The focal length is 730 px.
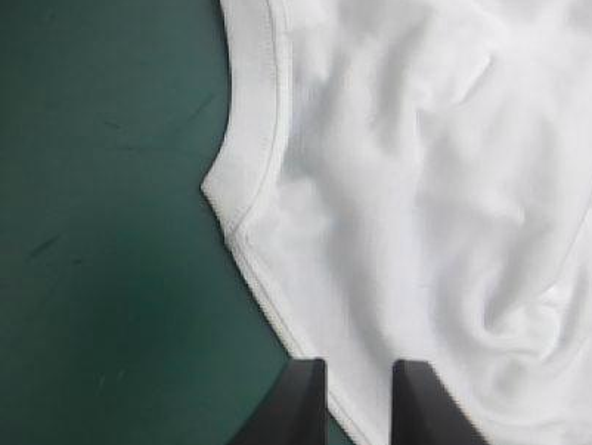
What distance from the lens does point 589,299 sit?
0.339 meters

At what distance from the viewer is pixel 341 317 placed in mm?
292

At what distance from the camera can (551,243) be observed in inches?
12.66

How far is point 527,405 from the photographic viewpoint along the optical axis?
328 mm

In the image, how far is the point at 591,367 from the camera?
341 mm

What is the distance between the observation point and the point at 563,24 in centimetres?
33.4

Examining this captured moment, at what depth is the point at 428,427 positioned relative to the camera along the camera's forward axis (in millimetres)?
94

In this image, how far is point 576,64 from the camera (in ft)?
1.098

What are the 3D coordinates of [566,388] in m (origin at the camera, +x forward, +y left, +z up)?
(0.336, -0.127, -0.078)

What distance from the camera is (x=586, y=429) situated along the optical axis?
0.341 metres
